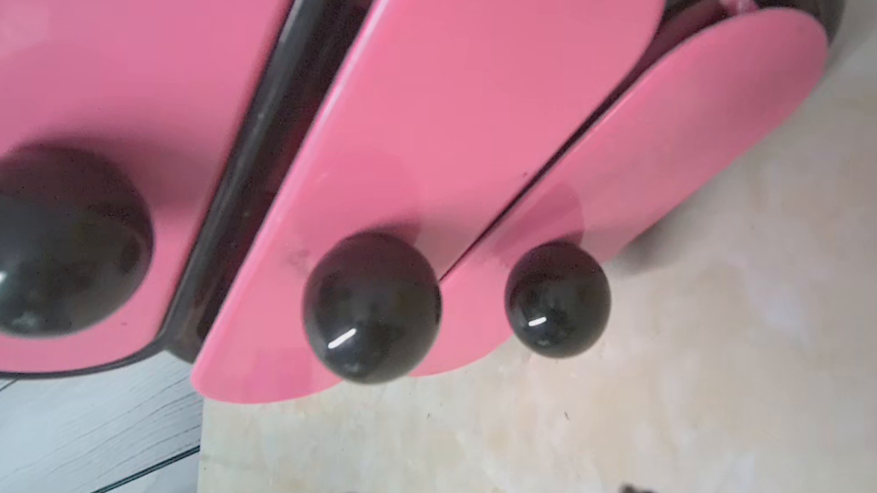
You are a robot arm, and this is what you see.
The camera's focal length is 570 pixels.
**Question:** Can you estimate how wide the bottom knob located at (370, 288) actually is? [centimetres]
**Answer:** 2.8 cm

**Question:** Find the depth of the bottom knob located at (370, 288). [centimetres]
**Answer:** 11.3 cm

